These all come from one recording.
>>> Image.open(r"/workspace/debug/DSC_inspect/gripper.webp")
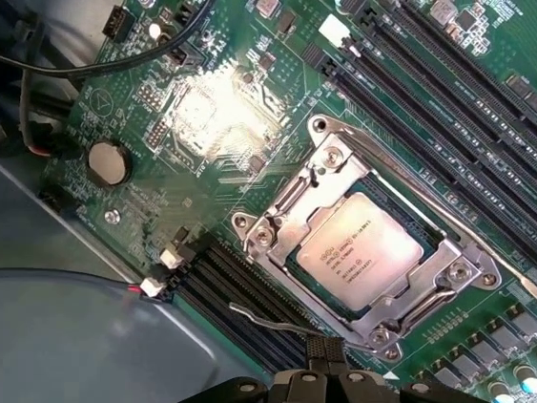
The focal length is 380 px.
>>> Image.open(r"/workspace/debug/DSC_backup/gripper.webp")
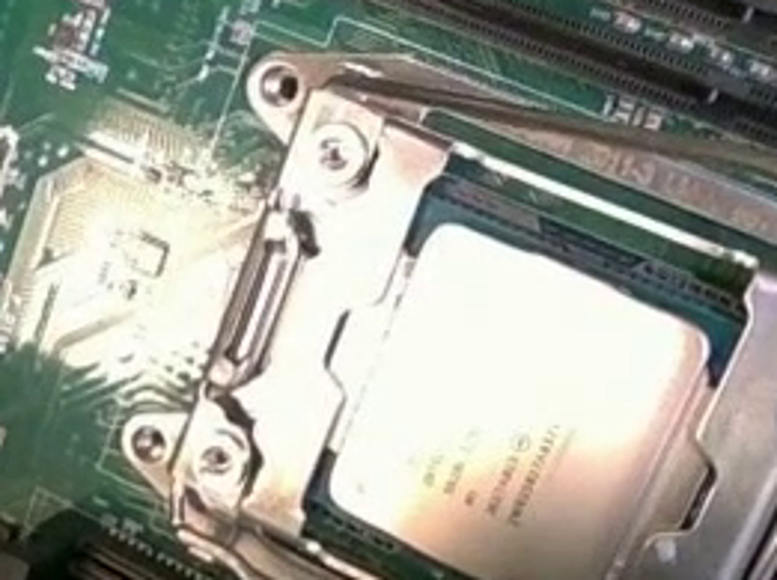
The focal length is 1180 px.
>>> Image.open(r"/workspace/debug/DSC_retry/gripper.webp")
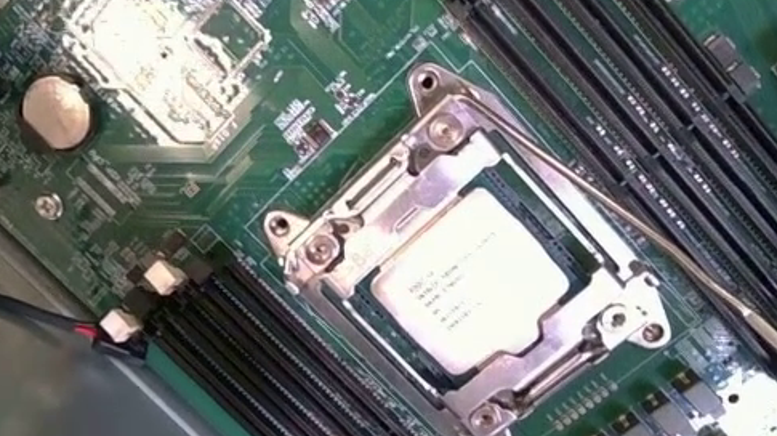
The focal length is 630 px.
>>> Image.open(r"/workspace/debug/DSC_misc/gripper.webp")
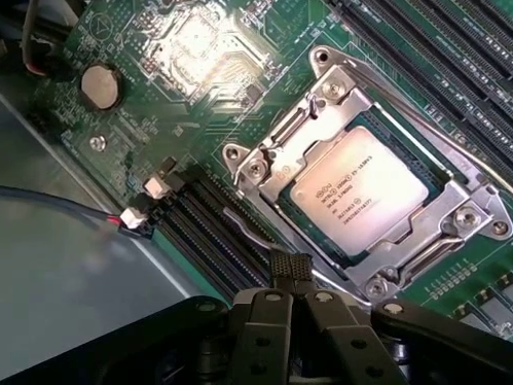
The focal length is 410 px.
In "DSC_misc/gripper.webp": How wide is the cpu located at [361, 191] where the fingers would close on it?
4 centimetres
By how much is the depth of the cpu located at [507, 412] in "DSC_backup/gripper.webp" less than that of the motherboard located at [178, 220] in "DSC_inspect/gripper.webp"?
3 centimetres
